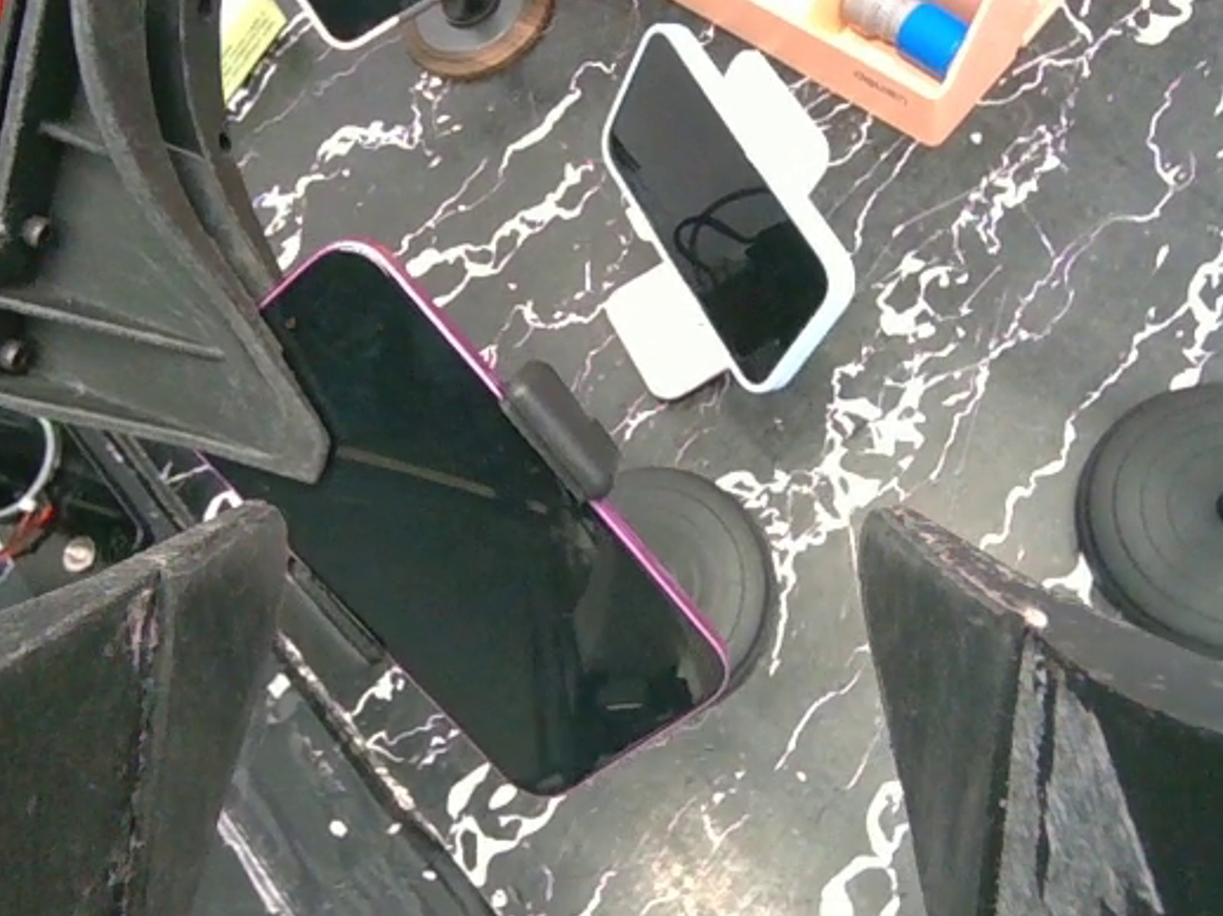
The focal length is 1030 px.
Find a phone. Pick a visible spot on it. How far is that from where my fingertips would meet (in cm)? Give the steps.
Where the fingertips would meet: pixel (566, 524), depth: about 14.9 cm
Phone: pixel (496, 579), depth: about 25.0 cm
Ahead = object depth - fingertip depth = 25.0 - 14.9 = 10.1 cm
Right of the fingertips: about -2.2 cm
Down from the fingertips: about 2.6 cm
Straight-line distance = sqrt(ahead^2 + right^2 + down^2) = sqrt(10.1^2 + (-2.2)^2 + 2.6^2) = 10.7 cm
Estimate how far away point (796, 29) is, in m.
0.504
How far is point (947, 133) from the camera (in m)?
0.499
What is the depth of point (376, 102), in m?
0.607
